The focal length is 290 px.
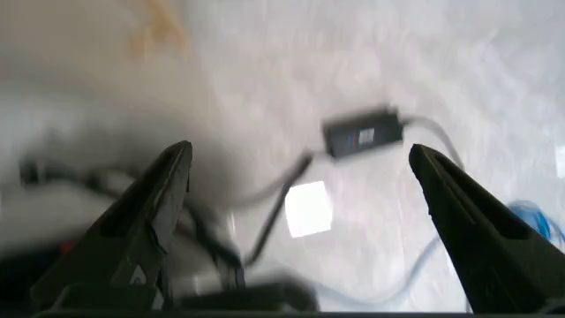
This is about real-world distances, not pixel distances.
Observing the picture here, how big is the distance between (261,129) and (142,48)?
0.363m

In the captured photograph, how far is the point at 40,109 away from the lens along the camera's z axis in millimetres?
730

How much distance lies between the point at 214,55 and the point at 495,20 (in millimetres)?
792

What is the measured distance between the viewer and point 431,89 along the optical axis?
0.813m

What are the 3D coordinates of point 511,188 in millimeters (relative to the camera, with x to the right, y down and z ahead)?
(687, 89, 870)

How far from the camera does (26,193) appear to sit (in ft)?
2.469

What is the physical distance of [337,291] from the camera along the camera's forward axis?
0.849m

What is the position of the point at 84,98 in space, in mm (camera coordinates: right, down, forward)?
(-499, -153, 735)

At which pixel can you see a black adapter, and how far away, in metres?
[364, 133], 0.752 metres

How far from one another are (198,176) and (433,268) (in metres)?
0.740

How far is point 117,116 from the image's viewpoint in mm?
745

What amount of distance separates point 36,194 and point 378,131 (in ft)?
2.956

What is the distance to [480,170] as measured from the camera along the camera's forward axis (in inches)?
33.54

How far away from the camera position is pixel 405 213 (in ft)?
2.717

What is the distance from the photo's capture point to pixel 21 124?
2.397ft
